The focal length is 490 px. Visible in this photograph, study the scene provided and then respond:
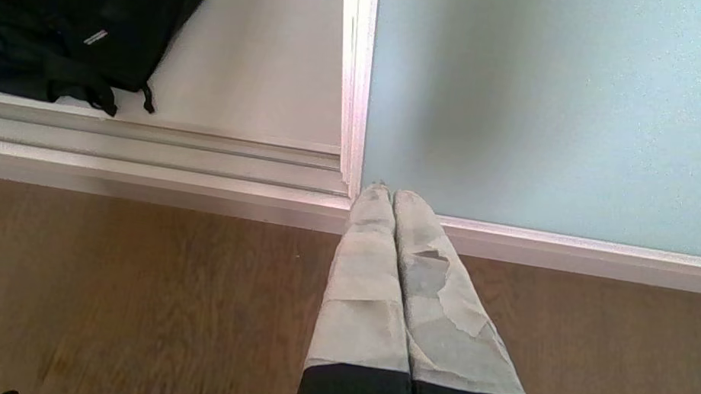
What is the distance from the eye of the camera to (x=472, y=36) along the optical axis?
45.2 centimetres

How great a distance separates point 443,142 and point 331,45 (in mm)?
376

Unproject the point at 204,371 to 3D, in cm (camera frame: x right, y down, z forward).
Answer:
(-20.9, 25.0, 68.3)

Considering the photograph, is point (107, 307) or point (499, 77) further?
point (107, 307)

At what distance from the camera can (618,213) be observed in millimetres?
653

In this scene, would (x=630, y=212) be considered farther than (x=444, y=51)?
Yes

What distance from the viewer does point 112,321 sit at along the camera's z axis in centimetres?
71.0

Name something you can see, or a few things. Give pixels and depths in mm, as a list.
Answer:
- pale teal sliding wardrobe door (600, 90): 483 mm
- black fabric bag (60, 17): 805 mm

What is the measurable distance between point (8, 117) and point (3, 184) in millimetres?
114

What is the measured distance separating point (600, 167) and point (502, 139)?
0.126 metres

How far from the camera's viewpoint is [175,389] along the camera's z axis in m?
0.670

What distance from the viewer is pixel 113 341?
0.697 metres

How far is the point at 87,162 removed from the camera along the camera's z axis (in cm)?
75.0

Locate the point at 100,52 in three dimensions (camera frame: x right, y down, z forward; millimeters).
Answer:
(-399, -229, 788)

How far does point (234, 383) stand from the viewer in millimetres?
677

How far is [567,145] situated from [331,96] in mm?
397

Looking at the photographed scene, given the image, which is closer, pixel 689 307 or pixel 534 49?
pixel 534 49

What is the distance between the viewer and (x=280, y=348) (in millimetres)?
704
